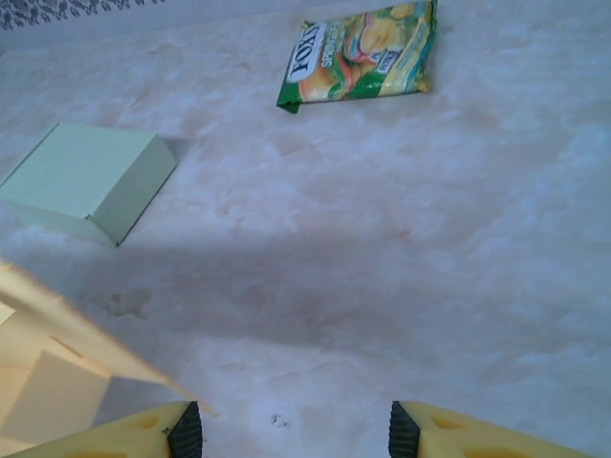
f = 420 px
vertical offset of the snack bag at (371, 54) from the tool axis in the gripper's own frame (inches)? up 3.0
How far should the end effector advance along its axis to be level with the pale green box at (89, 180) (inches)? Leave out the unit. 12.0
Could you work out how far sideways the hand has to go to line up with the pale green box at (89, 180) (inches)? left 7.2
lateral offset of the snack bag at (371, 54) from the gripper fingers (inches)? right 2.9
